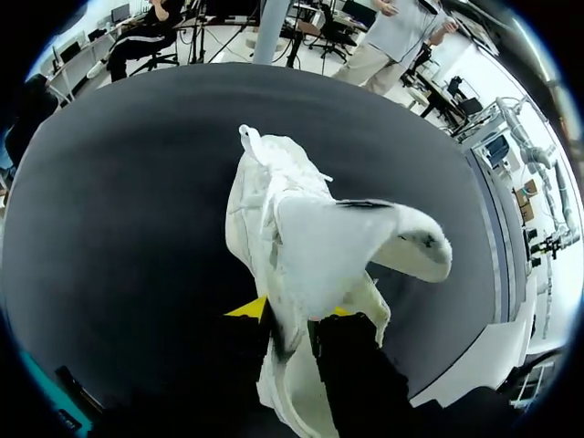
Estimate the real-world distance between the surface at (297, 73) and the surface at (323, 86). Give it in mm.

approx. 66 mm

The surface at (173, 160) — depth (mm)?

approx. 200 mm

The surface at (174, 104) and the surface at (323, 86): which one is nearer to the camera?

the surface at (174, 104)

